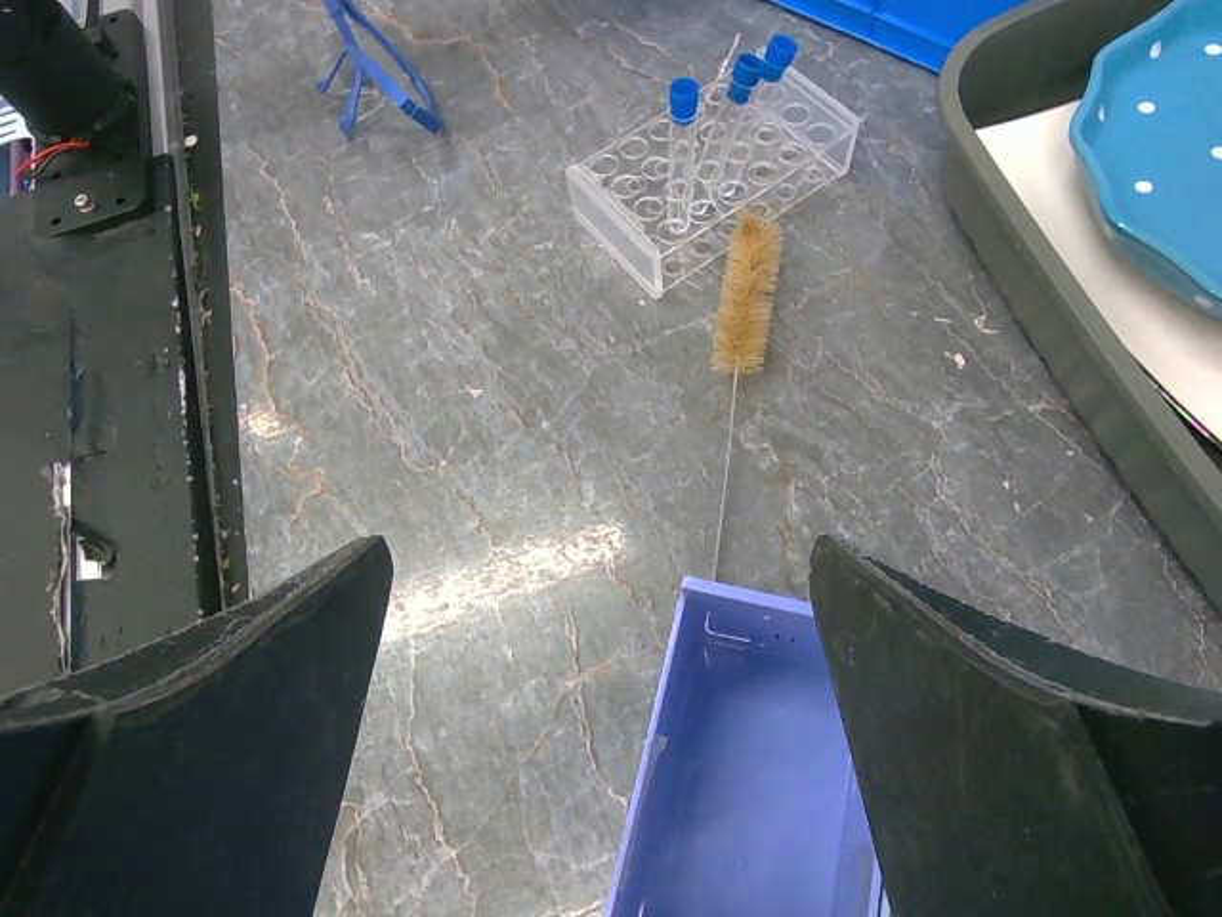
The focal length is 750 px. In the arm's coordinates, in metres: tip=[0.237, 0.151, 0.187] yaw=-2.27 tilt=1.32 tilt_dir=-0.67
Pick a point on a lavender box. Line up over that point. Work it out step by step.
Lavender box: pixel (764, 765)
Spot straight below the gripper: (639, 697)
Error right in the picture ≈ 0.048 m
Error up in the picture ≈ -0.028 m
Picture right, in the arm's axes = (cos(yaw), sin(yaw)) = (cos(-2.27), sin(-2.27)) = (-0.644, -0.765)
Picture up, in the arm's axes = (-sin(yaw), cos(yaw)) = (0.765, -0.644)
Move = error right × picture right + error up × picture up = 0.048 × (-0.644, -0.765) + (-0.028) × (0.765, -0.644) = (-0.052, -0.019) m
New position = tip + move = (0.237, 0.151) + (-0.052, -0.019) = (0.185, 0.132) m
Length of the move = √((-0.052)² + (-0.019)²) = 0.055 m
Lined up already (within 0.02 m)? 0.055 ≥ 0.02, so no
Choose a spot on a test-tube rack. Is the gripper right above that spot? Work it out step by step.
Test-tube rack: pixel (722, 172)
Spot straight below the gripper: (639, 697)
Error right in the picture ≈ 0.050 m
Error up in the picture ≈ 0.250 m
Picture right, in the arm's axes = (cos(yaw), sin(yaw)) = (cos(-2.27), sin(-2.27)) = (-0.644, -0.765)
Picture up, in the arm's axes = (-sin(yaw), cos(yaw)) = (0.765, -0.644)
Move = error right × picture right + error up × picture up = 0.050 × (-0.644, -0.765) + 0.250 × (0.765, -0.644) = (0.159, -0.199) m
New position = tip + move = (0.237, 0.151) + (0.159, -0.199) = (0.396, -0.048) m
Length of the move = √(0.159² + (-0.199)²) = 0.255 m
Lined up (within 0.02 m)? 0.255 ≥ 0.02, so no
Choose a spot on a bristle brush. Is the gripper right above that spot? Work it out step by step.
Bristle brush: pixel (747, 268)
Spot straight below the gripper: (639, 697)
Error right in the picture ≈ 0.058 m
Error up in the picture ≈ 0.194 m
Picture right, in the arm's axes = (cos(yaw), sin(yaw)) = (cos(-2.27), sin(-2.27)) = (-0.644, -0.765)
Picture up, in the arm's axes = (-sin(yaw), cos(yaw)) = (0.765, -0.644)
Move = error right × picture right + error up × picture up = 0.058 × (-0.644, -0.765) + 0.194 × (0.765, -0.644) = (0.111, -0.169) m
New position = tip + move = (0.237, 0.151) + (0.111, -0.169) = (0.348, -0.018) m
Length of the move = √(0.111² + (-0.169)²) = 0.202 m
Lined up (within 0.02 m)? 0.202 ≥ 0.02, so no
